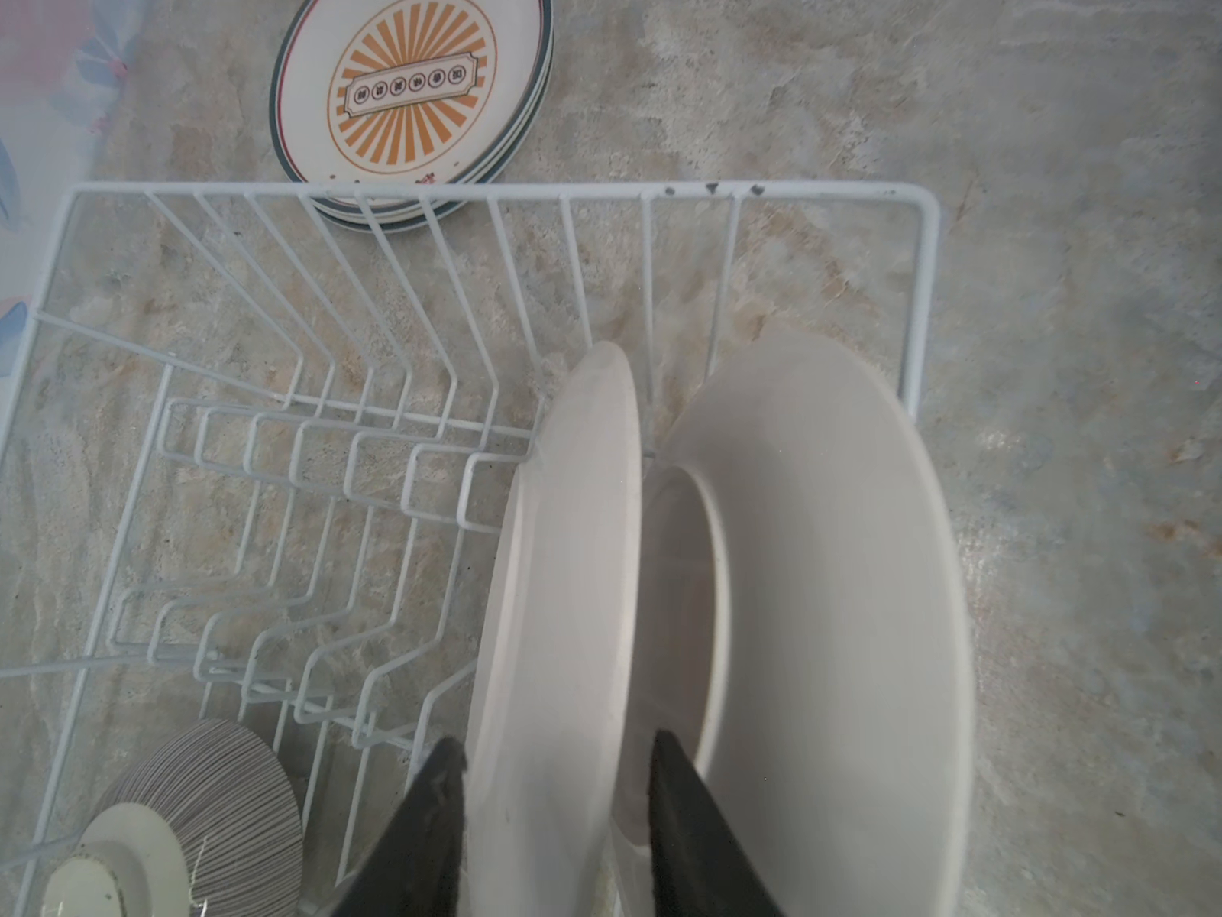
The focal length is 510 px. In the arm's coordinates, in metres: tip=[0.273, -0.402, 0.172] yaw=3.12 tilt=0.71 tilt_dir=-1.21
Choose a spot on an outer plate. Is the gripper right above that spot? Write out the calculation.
Outer plate: at (531, 810)
Spot straight below the gripper: (543, 768)
Offset right in the image ~ -0.002 m
Offset up in the image ~ -0.007 m
Image right, in the arm's axes = (cos(yaw), sin(yaw)) = (cos(3.12), sin(3.12)) = (-1.000, 0.022)
Image up, in the arm's axes = (-sin(yaw), cos(yaw)) = (-0.022, -1.000)
Move = offset right * image right + offset up * image up = -0.002 * (-1.000, 0.022) + (-0.007) * (-0.022, -1.000) = (0.002, 0.007) m
New position = tip + move = (0.273, -0.402) + (0.002, 0.007) = (0.275, -0.395) m
Length of the move = sqrt(0.002**2 + 0.007**2) = 0.007 m
Lined up (within 0.02 m)? 0.007 < 0.02, so yes
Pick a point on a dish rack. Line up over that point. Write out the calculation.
Dish rack: at (281, 387)
Spot straight below the gripper: (543, 768)
Offset right in the image ~ -0.217 m
Offset up in the image ~ 0.140 m
Image right, in the arm's axes = (cos(yaw), sin(yaw)) = (cos(3.12), sin(3.12)) = (-1.000, 0.022)
Image up, in the arm's axes = (-sin(yaw), cos(yaw)) = (-0.022, -1.000)
Move = offset right * image right + offset up * image up = -0.217 * (-1.000, 0.022) + 0.140 * (-0.022, -1.000) = (0.214, -0.145) m
New position = tip + move = (0.273, -0.402) + (0.214, -0.145) = (0.487, -0.547) m
Length of the move = sqrt(0.214**2 + (-0.145)**2) = 0.258 m
Lined up to begin with (within 0.02 m)? 0.258 >= 0.02, so no
